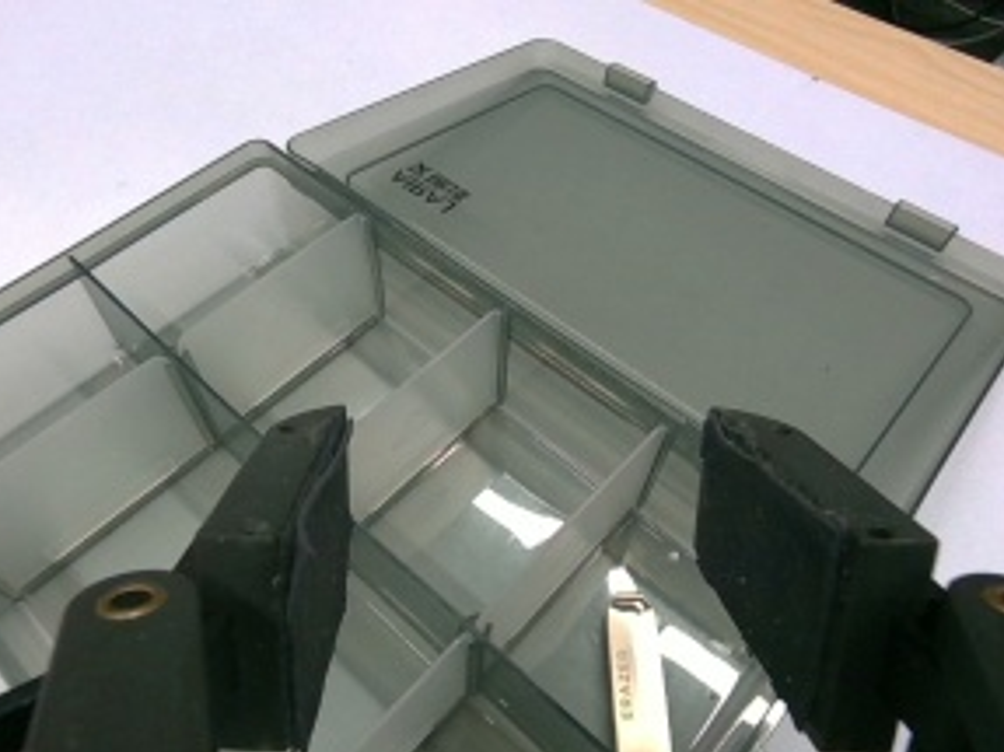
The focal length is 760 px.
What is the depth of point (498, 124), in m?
0.275
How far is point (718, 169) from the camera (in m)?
0.267
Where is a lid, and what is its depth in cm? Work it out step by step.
Location: (778, 295)
Endpoints: (375, 104), (977, 394)
Size in pixels = √((977 - 375)² + (394 - 104)²) = 668 px
Physical size ≈ 20.8 cm
Distance = focal length × physical size / size in pixels = 760 × 20.8 / 668 = 23.7 cm
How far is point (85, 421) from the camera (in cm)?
17.0
